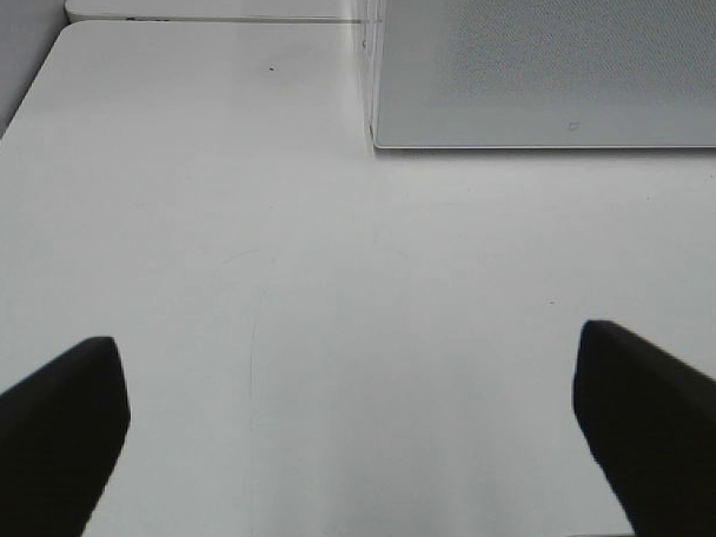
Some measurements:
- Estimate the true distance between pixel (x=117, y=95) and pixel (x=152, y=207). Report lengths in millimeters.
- 175 millimeters
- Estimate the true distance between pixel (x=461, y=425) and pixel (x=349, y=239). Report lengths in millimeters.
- 173 millimeters
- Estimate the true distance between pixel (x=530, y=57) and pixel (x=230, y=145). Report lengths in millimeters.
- 277 millimeters
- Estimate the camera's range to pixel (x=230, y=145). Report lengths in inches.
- 21.4 inches
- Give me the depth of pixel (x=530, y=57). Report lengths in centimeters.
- 46.4 centimeters
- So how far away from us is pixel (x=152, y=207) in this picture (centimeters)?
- 49.0 centimeters
